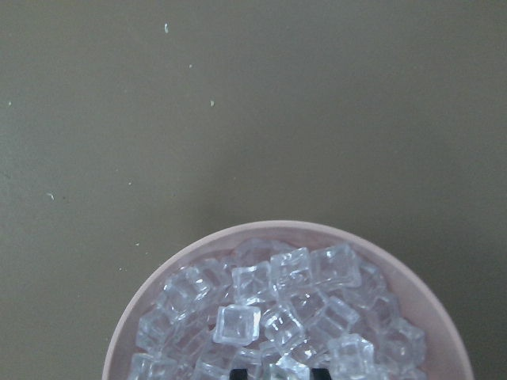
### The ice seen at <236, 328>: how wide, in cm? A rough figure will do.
approx. 3 centimetres

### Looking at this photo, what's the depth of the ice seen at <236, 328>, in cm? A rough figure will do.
approx. 23 centimetres

